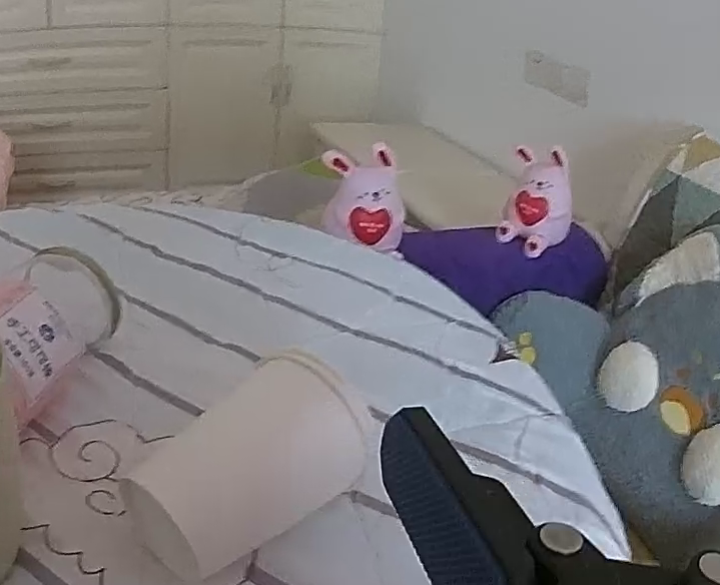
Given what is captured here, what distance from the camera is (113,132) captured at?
6.248 ft

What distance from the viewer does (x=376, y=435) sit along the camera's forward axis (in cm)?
32.6

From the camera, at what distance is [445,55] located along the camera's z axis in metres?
1.814

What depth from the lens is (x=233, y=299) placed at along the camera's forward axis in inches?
16.76

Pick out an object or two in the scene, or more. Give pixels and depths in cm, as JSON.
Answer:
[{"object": "white paper cup", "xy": [247, 458], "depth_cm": 22.6}]

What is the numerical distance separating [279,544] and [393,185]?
0.608 metres

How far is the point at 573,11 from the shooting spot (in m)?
1.300

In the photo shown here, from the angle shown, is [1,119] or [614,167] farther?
[1,119]

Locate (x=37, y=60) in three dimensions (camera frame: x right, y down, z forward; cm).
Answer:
(-100.5, -75.7, 169.1)

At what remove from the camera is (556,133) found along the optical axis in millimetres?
1421

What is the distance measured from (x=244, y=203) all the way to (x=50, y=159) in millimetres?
885

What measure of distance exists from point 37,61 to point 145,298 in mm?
1721

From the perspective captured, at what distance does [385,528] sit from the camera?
0.269m

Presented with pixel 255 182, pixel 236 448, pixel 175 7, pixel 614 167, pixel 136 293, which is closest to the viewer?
pixel 236 448

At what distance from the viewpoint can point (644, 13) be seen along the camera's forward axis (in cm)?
110.9

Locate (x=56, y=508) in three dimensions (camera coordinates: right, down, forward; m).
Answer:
(-0.129, 0.099, 0.239)

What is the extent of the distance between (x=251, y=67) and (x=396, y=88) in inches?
20.16

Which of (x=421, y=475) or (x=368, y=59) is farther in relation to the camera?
(x=368, y=59)
